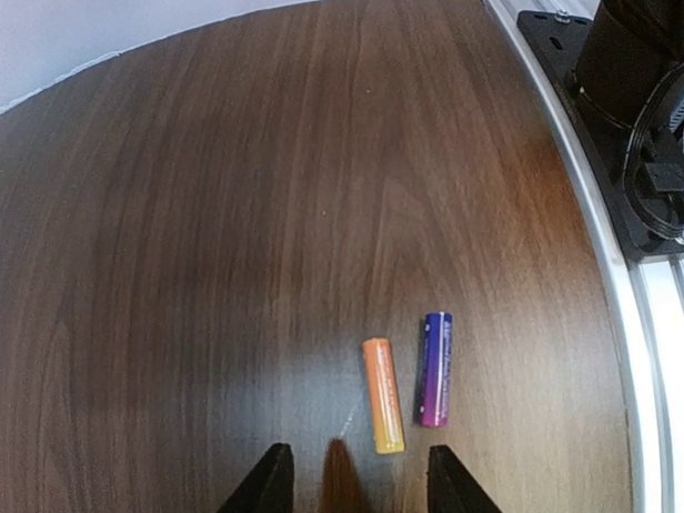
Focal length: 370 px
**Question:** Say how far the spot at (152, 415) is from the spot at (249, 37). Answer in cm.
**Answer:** Straight line: 26.1 cm.

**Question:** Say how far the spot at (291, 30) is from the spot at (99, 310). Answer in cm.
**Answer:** Straight line: 22.8 cm.

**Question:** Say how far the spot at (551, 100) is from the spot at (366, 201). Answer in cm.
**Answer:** Straight line: 13.2 cm.

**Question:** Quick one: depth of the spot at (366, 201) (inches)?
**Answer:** The camera is 6.8 in from the spot at (366, 201).

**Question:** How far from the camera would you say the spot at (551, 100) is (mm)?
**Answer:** It's 185 mm away.

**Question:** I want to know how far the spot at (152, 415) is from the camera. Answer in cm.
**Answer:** 14.2 cm or so.

